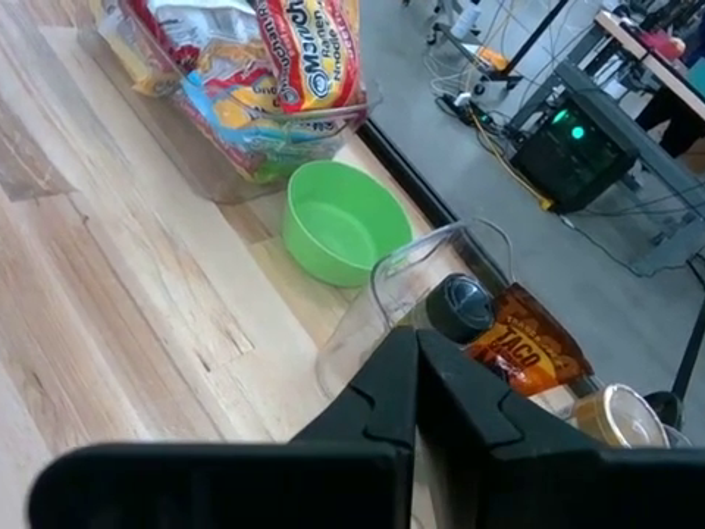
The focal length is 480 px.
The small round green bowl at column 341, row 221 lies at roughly 46 centimeters from the camera.
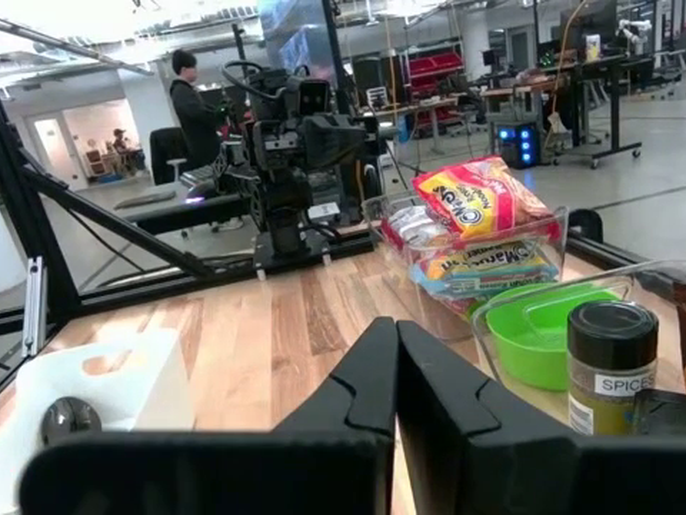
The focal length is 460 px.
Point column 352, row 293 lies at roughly 62 centimeters from the camera.
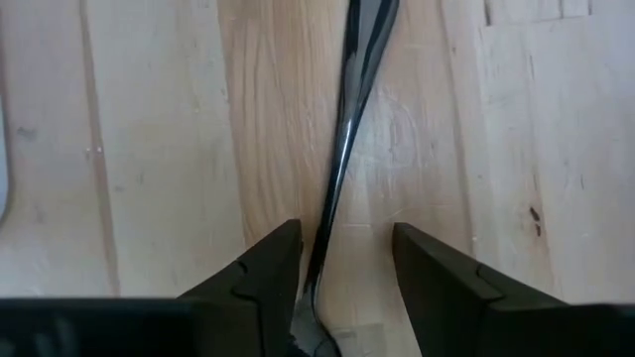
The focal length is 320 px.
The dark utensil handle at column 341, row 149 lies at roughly 11 centimeters from the camera.
